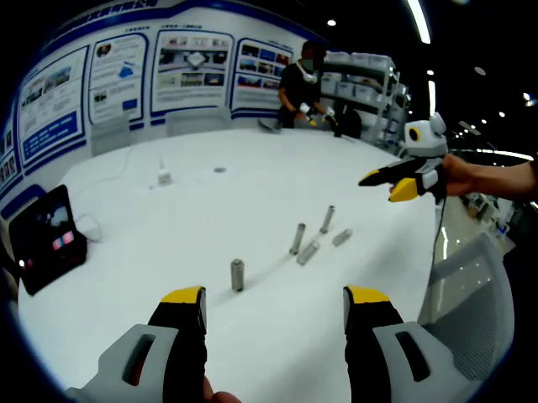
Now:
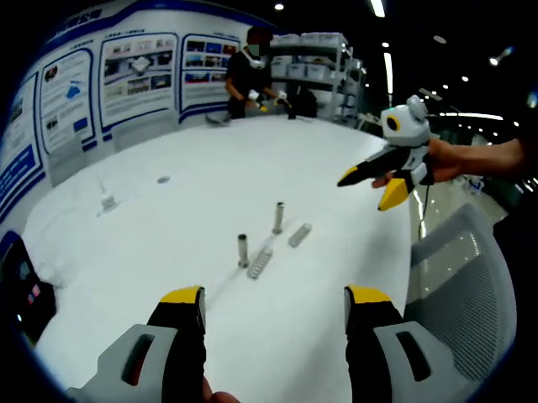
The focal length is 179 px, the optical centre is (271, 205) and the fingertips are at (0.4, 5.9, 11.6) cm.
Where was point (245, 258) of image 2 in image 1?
[297, 246]
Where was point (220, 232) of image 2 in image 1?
[269, 225]
